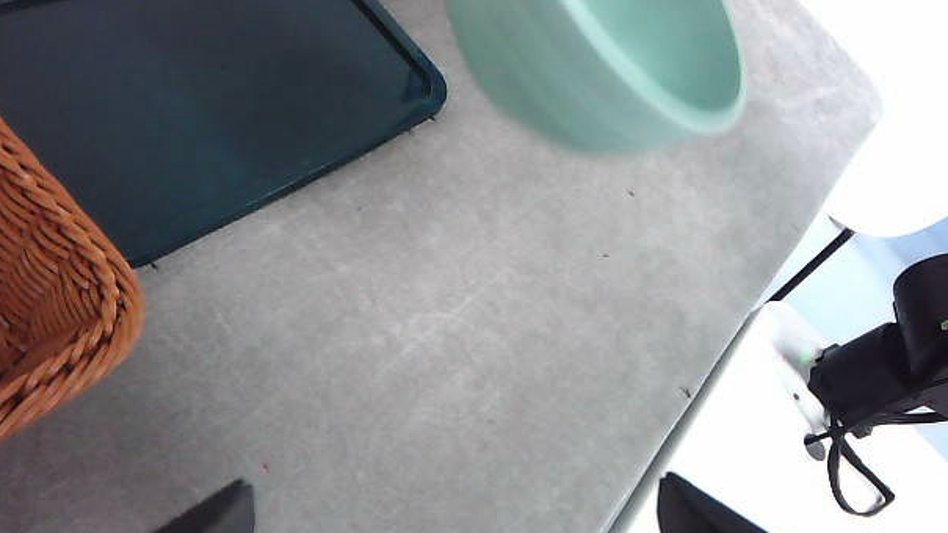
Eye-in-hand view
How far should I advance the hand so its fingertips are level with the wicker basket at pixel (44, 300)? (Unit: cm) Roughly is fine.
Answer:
around 16 centimeters
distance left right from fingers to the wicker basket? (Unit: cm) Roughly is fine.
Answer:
16 centimeters to the left
